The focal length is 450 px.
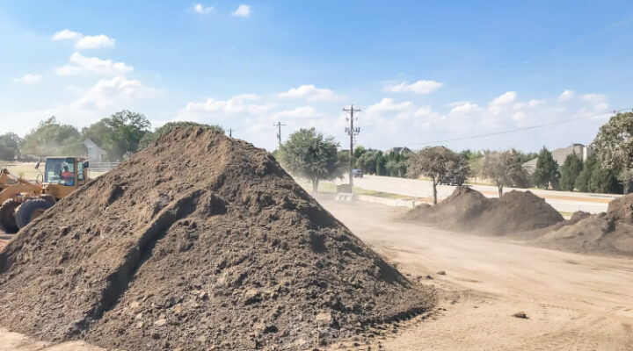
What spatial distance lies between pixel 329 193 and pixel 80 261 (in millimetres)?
28609

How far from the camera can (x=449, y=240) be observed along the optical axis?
1773cm

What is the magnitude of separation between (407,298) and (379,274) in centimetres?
72

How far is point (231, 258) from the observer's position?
7.93 metres

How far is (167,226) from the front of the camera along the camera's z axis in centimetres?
877

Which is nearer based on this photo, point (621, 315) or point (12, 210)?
point (621, 315)

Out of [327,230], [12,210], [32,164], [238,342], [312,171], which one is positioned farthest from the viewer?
[32,164]

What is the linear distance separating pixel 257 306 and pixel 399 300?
2.77 metres

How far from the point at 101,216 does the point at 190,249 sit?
9.23ft

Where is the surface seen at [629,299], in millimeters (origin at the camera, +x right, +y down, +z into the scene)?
(6847, 2718, 9836)

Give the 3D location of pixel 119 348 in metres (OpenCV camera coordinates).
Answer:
(-2.82, 2.48, 6.43)

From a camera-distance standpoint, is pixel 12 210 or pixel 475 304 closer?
pixel 475 304

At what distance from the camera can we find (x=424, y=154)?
27594mm

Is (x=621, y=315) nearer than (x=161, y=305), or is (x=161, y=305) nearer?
(x=161, y=305)

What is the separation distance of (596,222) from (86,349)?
17.6 metres

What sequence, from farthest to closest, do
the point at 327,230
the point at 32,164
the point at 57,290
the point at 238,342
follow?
the point at 32,164 > the point at 327,230 > the point at 57,290 > the point at 238,342

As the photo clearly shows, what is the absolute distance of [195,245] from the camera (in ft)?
27.2

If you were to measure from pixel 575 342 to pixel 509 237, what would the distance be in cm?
1257

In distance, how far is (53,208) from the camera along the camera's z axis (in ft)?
35.4

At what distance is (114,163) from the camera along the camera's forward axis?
56812 mm

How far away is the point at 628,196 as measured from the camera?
17234mm

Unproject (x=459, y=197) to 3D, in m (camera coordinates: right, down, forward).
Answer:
(7.41, 1.16, 23.36)

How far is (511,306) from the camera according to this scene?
8.87 m
